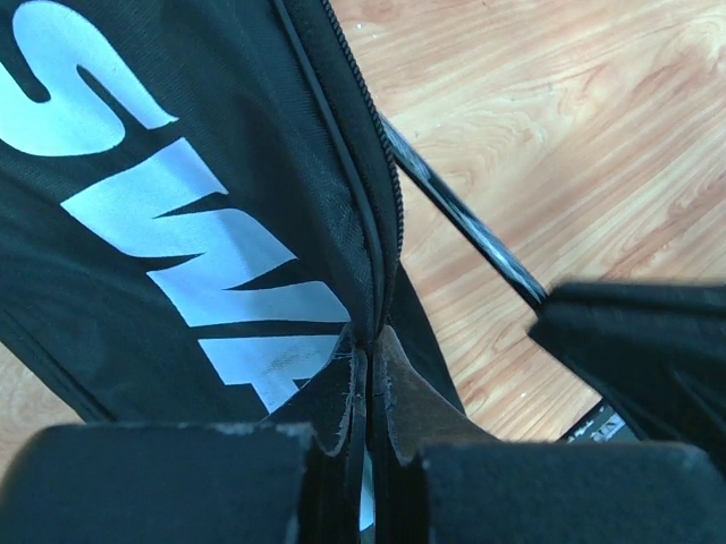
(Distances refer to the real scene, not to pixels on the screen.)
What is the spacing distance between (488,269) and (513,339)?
0.143 feet

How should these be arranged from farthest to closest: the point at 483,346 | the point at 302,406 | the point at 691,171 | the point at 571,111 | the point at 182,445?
the point at 691,171 > the point at 571,111 > the point at 483,346 > the point at 302,406 > the point at 182,445

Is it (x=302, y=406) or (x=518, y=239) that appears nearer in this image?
(x=302, y=406)

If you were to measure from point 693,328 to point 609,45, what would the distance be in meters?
0.268

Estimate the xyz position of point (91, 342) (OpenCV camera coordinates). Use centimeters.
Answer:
(-10.7, 2.8, 19.4)

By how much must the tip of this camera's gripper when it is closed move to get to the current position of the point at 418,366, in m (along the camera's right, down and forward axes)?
(0.026, 0.029, 0.099)

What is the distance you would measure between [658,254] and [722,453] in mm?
245

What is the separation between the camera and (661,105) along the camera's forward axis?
0.333m

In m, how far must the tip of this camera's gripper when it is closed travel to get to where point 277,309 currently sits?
0.073

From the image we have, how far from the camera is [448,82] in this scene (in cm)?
26.1

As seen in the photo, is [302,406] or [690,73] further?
[690,73]

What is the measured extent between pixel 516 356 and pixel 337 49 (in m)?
0.217

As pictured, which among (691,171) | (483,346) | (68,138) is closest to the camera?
(68,138)

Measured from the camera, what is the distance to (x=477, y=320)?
0.267m

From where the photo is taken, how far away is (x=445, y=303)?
0.259 metres

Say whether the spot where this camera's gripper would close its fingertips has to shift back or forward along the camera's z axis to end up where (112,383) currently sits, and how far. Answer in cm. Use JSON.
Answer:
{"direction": "forward", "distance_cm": 4.7}

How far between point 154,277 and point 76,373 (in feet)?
0.153

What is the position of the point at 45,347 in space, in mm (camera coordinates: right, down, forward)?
(-120, 29, 186)

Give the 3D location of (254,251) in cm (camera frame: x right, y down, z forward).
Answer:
(-4.5, -0.9, 20.4)

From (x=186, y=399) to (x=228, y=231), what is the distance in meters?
0.074

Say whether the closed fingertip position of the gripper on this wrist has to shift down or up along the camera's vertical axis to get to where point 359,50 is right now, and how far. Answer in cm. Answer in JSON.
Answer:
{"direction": "up", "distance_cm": 12.7}

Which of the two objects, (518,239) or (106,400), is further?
(518,239)

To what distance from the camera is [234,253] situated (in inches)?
8.07

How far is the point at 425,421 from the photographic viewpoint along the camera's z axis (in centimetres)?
7.8

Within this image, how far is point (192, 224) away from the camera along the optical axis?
0.654 ft

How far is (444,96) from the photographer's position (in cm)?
26.0

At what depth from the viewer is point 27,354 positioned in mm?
182
